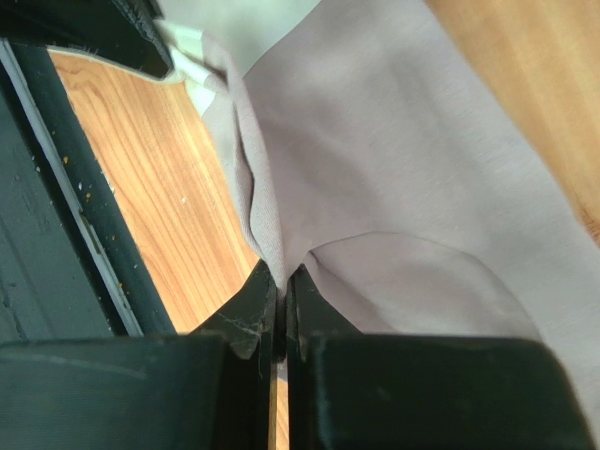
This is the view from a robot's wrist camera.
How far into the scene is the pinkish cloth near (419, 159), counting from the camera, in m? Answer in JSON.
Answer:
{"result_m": 0.172}
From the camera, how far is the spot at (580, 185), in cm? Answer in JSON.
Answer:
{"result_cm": 16.2}
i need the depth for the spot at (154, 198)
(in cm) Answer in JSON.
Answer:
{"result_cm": 20.9}
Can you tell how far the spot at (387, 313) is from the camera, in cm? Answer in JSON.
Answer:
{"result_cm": 18.4}
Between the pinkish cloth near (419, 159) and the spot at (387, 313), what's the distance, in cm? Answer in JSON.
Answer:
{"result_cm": 7.0}
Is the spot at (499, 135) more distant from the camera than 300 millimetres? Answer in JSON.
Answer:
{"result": false}
